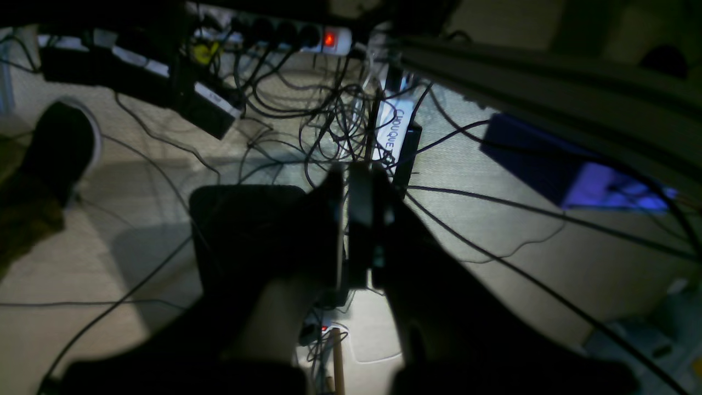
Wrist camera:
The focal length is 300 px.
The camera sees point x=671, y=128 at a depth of 16cm.
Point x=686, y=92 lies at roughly 16cm from the camera.
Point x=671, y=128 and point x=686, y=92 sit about 2cm from each other.
